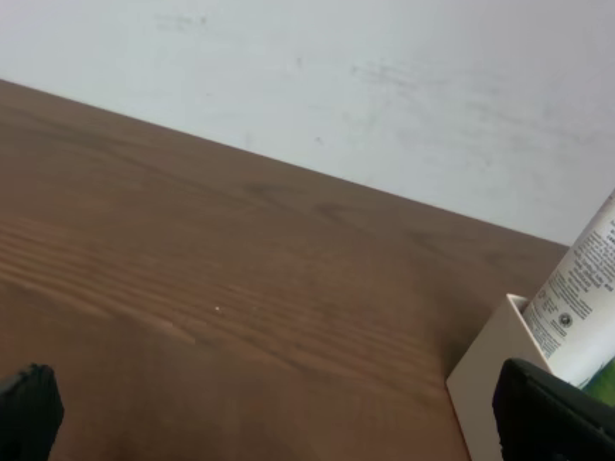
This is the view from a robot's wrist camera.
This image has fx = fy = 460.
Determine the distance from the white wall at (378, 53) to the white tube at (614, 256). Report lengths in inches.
14.7 in
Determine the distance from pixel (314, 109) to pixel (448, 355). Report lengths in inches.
13.5 in
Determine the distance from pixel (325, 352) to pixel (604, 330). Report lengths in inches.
7.0 in
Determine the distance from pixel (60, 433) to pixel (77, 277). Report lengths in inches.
5.1 in
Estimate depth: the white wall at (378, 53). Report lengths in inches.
21.7 in.
